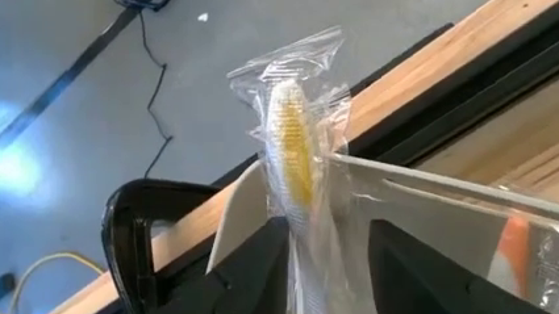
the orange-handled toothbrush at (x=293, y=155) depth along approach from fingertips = 7 millimeters
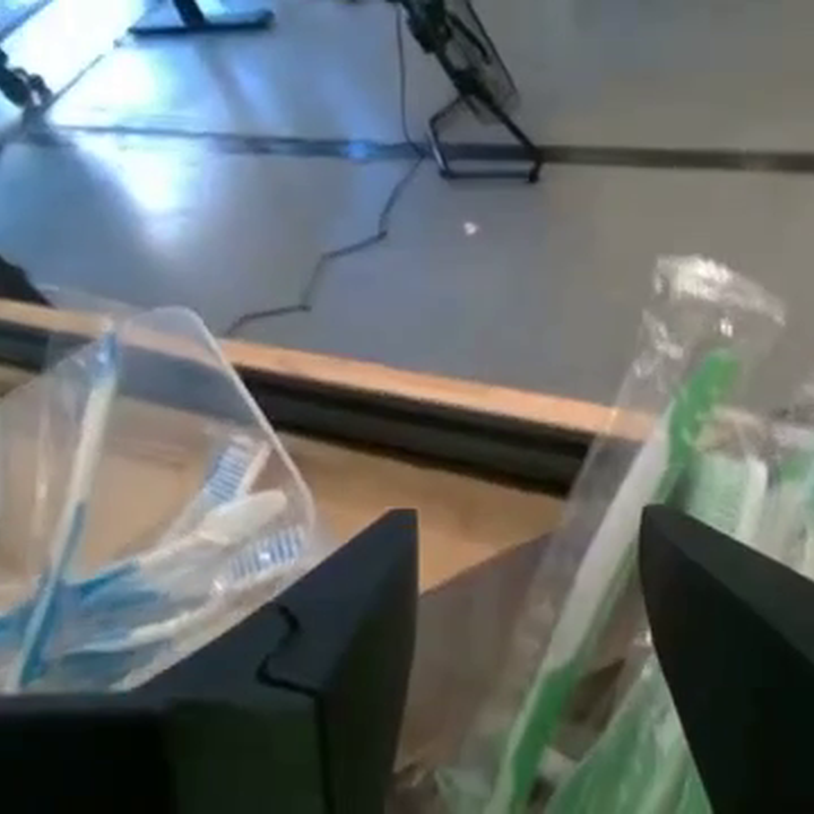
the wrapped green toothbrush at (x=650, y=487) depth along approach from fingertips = 48 millimeters
